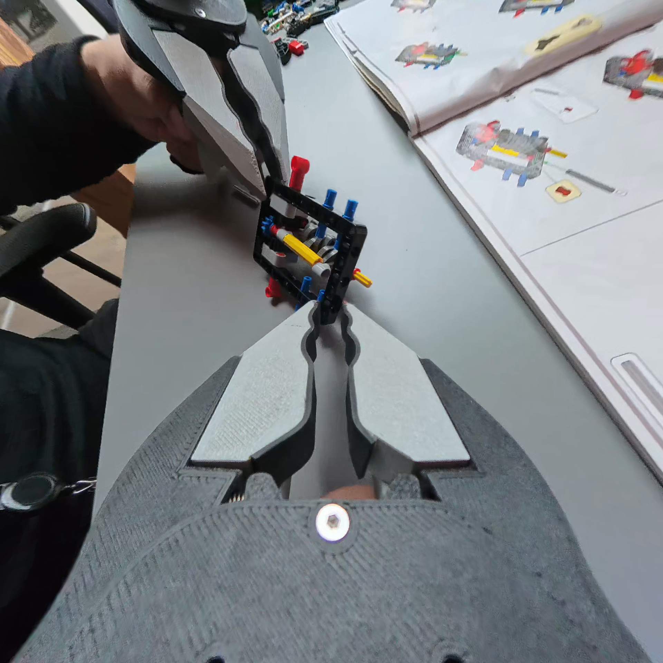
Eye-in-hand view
Of the spot at x=559, y=211 and the spot at x=303, y=67, the more remote from the camera is the spot at x=303, y=67.
The distance from the camera to the black chair at x=43, y=237 comes out to 35.2 cm.
The z-distance from the camera to the spot at x=57, y=234 is 34.9 cm.
From where the picture was taken, the spot at x=512, y=132 is about 18.8 cm away.
The spot at x=109, y=526 appears at a camera distance of 5.2 cm.
